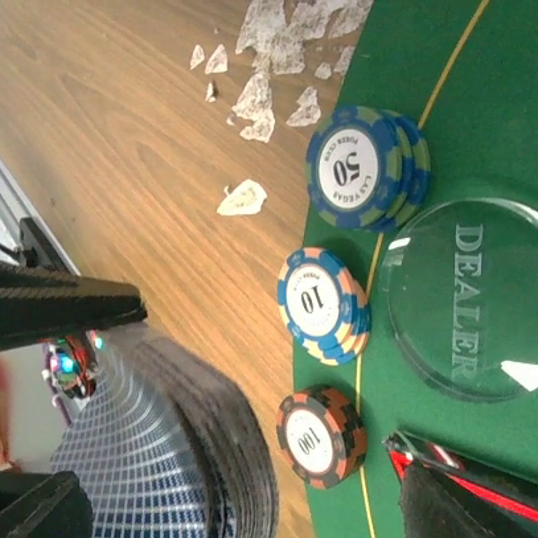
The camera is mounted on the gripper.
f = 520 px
depth of the chip @ (320, 430)
No need to be exact.
Answer:
Around 20 cm.
left/right distance from the fingertips to the chip @ (320, 430)
No need to be exact.
Answer:
Right: 3 cm.
